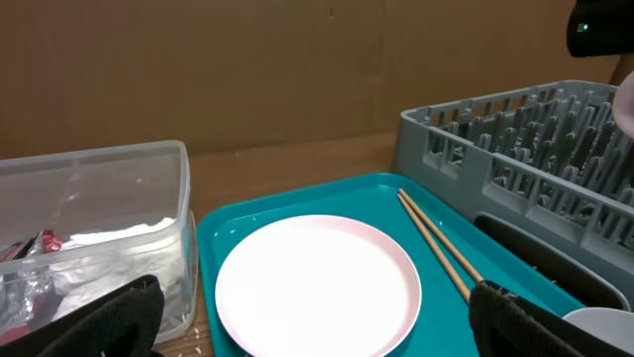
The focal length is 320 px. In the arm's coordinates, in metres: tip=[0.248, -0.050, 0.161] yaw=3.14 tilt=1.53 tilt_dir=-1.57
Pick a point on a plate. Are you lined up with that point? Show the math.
Plate: at (320, 293)
Spot straight below the gripper: below the picture
Gap right in the picture: about 0.005 m
Gap up in the picture: about 0.147 m
Picture right, in the arm's axes = (cos(yaw), sin(yaw)) = (cos(3.14), sin(3.14)) = (-1.000, 0.002)
Picture up, in the arm's axes = (-sin(yaw), cos(yaw)) = (-0.002, -1.000)
Move = gap right * picture right + gap up * picture up = 0.005 * (-1.000, 0.002) + 0.147 * (-0.002, -1.000) = (-0.005, -0.147) m
New position = tip + move = (0.248, -0.050) + (-0.005, -0.147) = (0.243, -0.197) m
Distance to move = sqrt((-0.005)^2 + (-0.147)^2) = 0.147 m
Lined up (within 0.02 m)? 0.147 >= 0.02, so no
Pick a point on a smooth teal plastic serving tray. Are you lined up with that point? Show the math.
Smooth teal plastic serving tray: at (360, 198)
Spot straight below the gripper: below the picture
Gap right in the picture: about 0.060 m
Gap up in the picture: about 0.316 m
Picture right, in the arm's axes = (cos(yaw), sin(yaw)) = (cos(3.14), sin(3.14)) = (-1.000, 0.002)
Picture up, in the arm's axes = (-sin(yaw), cos(yaw)) = (-0.002, -1.000)
Move = gap right * picture right + gap up * picture up = 0.060 * (-1.000, 0.002) + 0.316 * (-0.002, -1.000) = (-0.061, -0.316) m
New position = tip + move = (0.248, -0.050) + (-0.061, -0.316) = (0.187, -0.366) m
Distance to move = sqrt((-0.061)^2 + (-0.316)^2) = 0.322 m
Lined up (within 0.02 m)? 0.322 >= 0.02, so no
